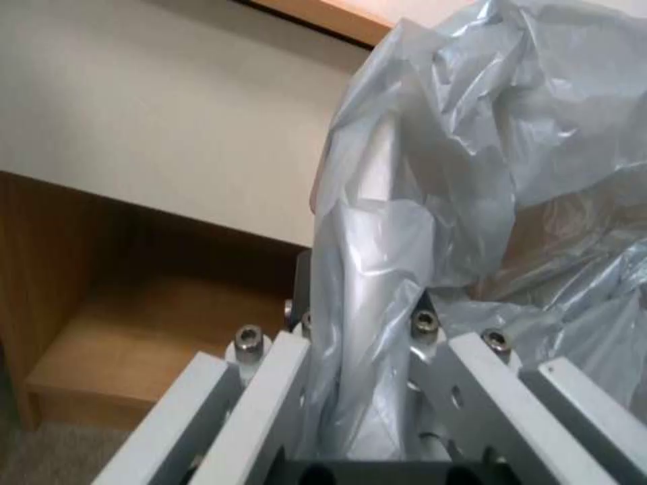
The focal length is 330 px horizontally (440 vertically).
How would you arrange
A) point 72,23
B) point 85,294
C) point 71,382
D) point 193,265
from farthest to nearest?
point 193,265 > point 85,294 > point 71,382 > point 72,23

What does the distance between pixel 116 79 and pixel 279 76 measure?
12.5cm

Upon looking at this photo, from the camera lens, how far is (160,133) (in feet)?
0.876

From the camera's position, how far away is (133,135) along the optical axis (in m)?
0.266

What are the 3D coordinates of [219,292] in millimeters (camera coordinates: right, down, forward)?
(-175, 63, 552)

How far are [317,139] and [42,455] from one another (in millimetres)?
432

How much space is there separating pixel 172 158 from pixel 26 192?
0.184 metres

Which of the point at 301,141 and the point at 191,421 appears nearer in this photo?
the point at 191,421

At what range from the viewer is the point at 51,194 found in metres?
0.369

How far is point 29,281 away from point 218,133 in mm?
271

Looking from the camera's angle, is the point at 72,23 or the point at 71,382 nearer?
the point at 72,23

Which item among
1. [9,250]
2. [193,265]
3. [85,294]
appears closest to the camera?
[9,250]

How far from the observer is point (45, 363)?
0.393 meters

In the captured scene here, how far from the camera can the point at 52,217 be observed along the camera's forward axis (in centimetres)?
37.7

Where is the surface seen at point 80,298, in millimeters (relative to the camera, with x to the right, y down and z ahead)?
(-343, 60, 459)

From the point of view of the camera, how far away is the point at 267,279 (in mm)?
603

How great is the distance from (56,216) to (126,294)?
14.1cm

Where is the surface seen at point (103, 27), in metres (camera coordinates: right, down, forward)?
(-0.159, -0.117, 0.235)

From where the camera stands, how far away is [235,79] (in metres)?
0.254

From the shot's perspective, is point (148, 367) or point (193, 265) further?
point (193, 265)

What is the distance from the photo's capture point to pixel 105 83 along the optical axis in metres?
0.249

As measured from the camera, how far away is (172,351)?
0.453 meters

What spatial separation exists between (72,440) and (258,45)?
0.429m
